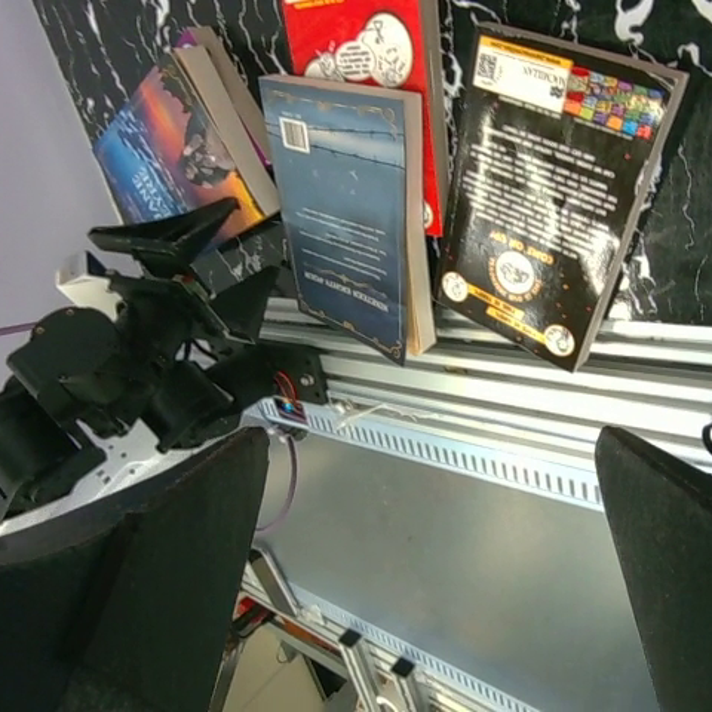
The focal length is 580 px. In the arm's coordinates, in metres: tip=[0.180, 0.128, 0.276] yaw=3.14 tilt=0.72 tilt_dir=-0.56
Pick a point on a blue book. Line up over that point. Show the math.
Blue book: pixel (346, 144)
Going straight down, the gripper lands at: (706, 210)
Error right in the image ≈ -0.243 m
Error up in the image ≈ 0.022 m
Image right, in the arm's axes = (cos(yaw), sin(yaw)) = (cos(3.14), sin(3.14)) = (-1.000, 0.002)
Image up, in the arm's axes = (-sin(yaw), cos(yaw)) = (-0.002, -1.000)
Move = error right · image right + error up · image up = -0.243 · (-1.000, 0.002) + 0.022 · (-0.002, -1.000) = (0.243, -0.022) m
Goal = tip + move = (0.180, 0.128) + (0.243, -0.022) = (0.423, 0.106) m
Distance to move = √(0.243² + (-0.022)²) = 0.244 m
Lined up before moving (within 0.02 m)? 0.244 ≥ 0.02, so no
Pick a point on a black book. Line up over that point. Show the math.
Black book: pixel (567, 122)
Going straight down, the gripper lands at: (706, 210)
Error right in the image ≈ -0.081 m
Error up in the image ≈ 0.045 m
Image right, in the arm's axes = (cos(yaw), sin(yaw)) = (cos(3.14), sin(3.14)) = (-1.000, 0.002)
Image up, in the arm's axes = (-sin(yaw), cos(yaw)) = (-0.002, -1.000)
Move = error right · image right + error up · image up = -0.081 · (-1.000, 0.002) + 0.045 · (-0.002, -1.000) = (0.081, -0.045) m
Goal = tip + move = (0.180, 0.128) + (0.081, -0.045) = (0.261, 0.083) m
Distance to move = √(0.081² + (-0.045)²) = 0.093 m
Lined up before moving (within 0.02 m)? 0.093 ≥ 0.02, so no
